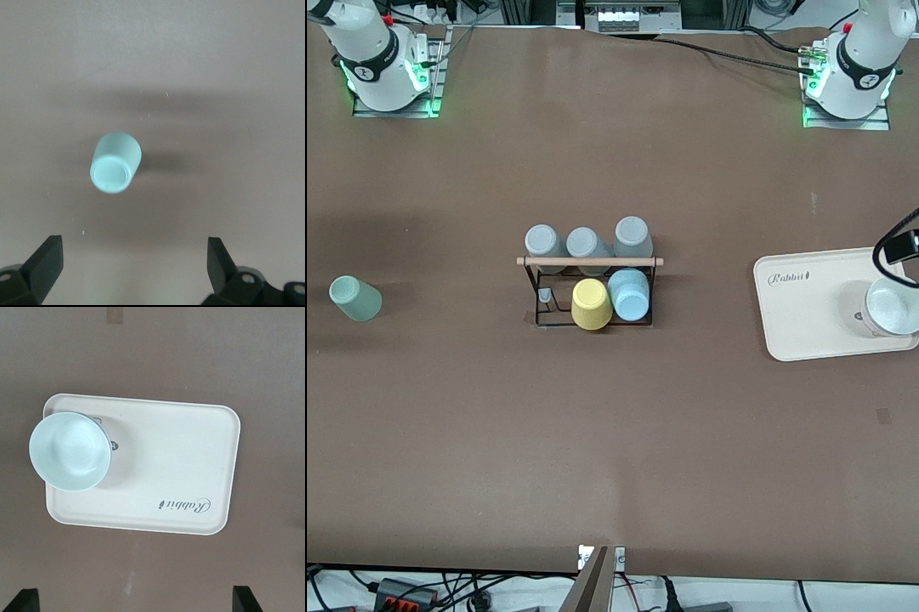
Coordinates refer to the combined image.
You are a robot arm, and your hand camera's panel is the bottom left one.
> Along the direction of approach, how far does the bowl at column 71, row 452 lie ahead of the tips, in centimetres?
Around 35.8 cm forward.
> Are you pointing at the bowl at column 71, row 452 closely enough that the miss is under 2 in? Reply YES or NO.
NO
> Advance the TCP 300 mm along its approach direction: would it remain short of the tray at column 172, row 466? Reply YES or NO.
YES
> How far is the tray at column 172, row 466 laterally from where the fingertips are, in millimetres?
About 32 mm to the right.
